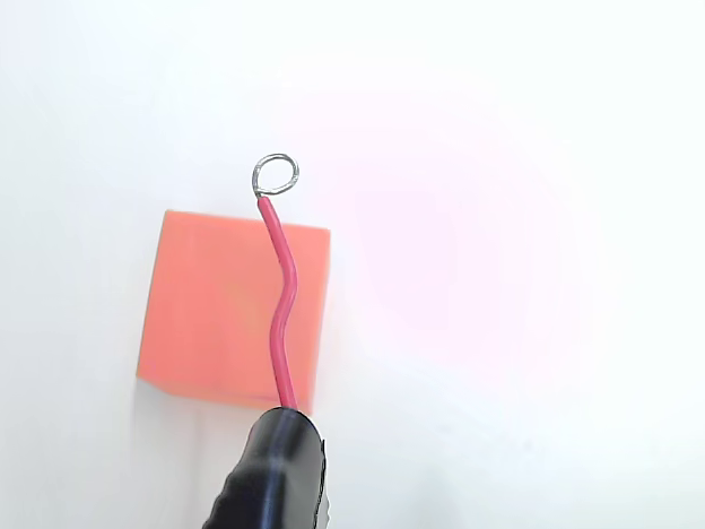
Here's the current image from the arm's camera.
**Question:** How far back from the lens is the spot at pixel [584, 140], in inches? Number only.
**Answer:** 11.7

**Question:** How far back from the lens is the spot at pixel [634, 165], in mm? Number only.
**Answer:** 296

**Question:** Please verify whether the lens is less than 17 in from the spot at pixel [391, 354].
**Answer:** Yes

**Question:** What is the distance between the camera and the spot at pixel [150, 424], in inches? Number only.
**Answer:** 10.2

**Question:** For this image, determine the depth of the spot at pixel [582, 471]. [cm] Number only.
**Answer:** 26.1

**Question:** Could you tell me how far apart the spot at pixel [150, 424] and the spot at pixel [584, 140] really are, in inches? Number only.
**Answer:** 7.8

